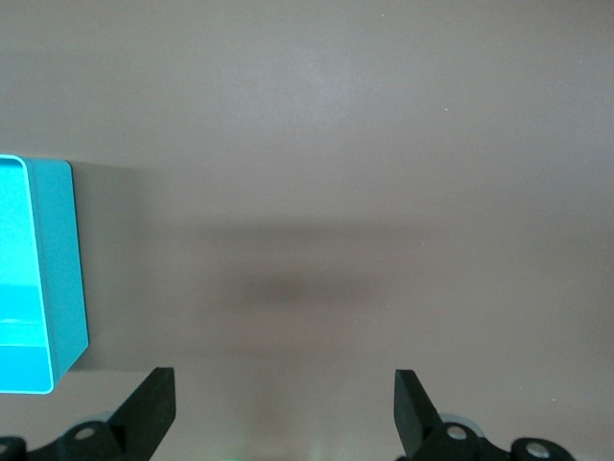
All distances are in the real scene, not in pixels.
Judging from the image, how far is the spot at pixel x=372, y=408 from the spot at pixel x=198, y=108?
Straight line: 0.553 m.

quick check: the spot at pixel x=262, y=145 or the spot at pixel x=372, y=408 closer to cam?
the spot at pixel x=262, y=145

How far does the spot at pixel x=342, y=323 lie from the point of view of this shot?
The camera is 0.594 m from the spot at pixel x=342, y=323.

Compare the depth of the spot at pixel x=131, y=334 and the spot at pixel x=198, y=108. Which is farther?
The spot at pixel x=131, y=334 is the farther one.

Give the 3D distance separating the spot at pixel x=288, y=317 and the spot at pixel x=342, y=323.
Somewhere around 0.086 m.

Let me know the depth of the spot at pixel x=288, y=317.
About 0.592 m from the camera.

